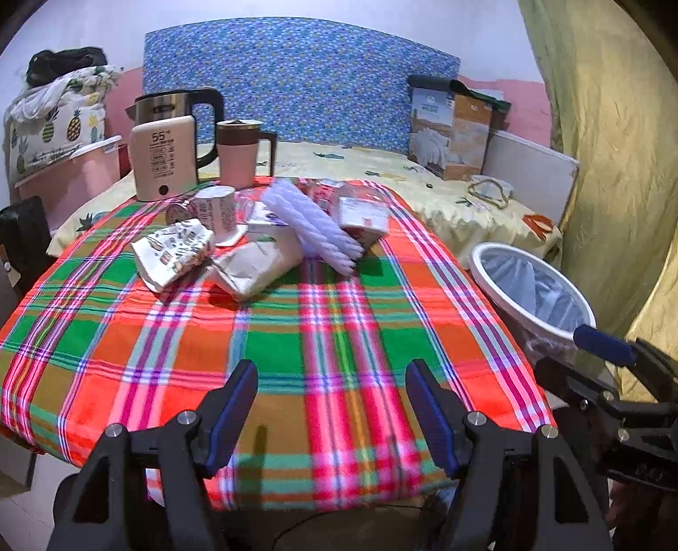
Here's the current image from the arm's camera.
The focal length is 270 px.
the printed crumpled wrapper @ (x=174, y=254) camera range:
24.2 cm
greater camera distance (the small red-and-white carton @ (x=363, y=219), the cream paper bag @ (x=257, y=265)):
The small red-and-white carton
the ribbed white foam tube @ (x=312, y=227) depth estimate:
24.1 cm
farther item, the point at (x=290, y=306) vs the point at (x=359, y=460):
The point at (x=290, y=306)
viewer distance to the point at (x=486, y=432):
6.4 cm
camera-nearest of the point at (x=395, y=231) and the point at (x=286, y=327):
The point at (x=286, y=327)
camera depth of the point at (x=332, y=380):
17.2 cm
